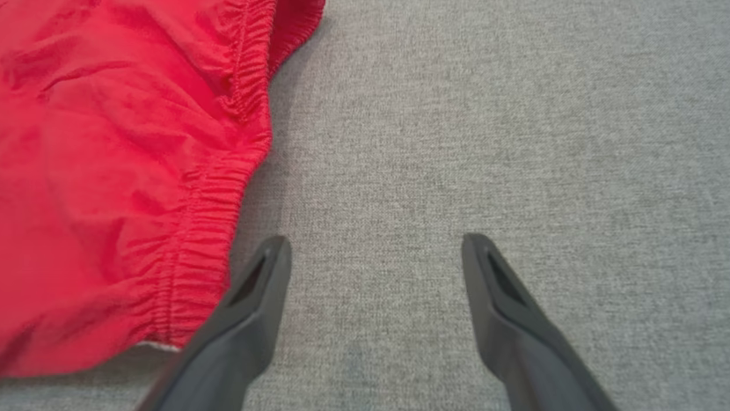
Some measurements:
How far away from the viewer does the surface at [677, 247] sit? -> about 5.3 inches
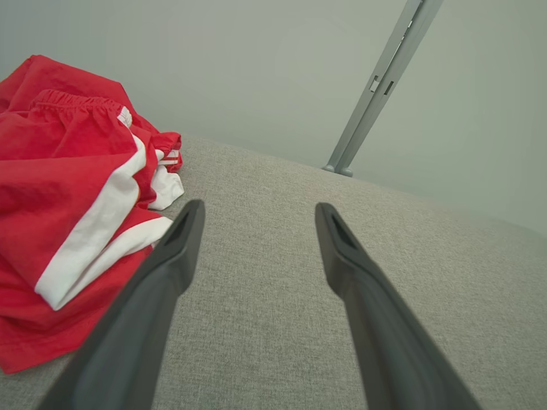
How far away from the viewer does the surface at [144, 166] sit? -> about 7.7 inches
